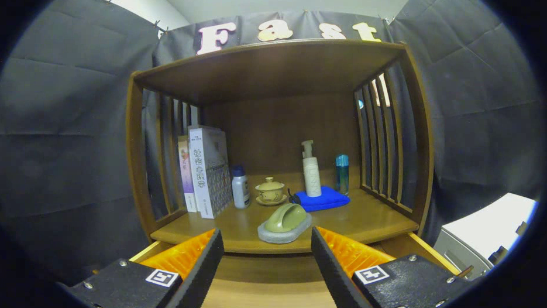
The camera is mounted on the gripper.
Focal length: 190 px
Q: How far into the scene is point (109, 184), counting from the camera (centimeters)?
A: Approximately 62.5 centimeters.
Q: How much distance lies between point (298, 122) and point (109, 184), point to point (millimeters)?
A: Approximately 879 millimeters.
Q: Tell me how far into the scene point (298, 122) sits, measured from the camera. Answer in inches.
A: Approximately 23.9 inches.
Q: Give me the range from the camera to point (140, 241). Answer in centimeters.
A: Approximately 68.8 centimeters.
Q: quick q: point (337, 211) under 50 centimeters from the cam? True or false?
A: True.
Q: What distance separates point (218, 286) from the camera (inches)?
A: Approximately 10.9 inches.
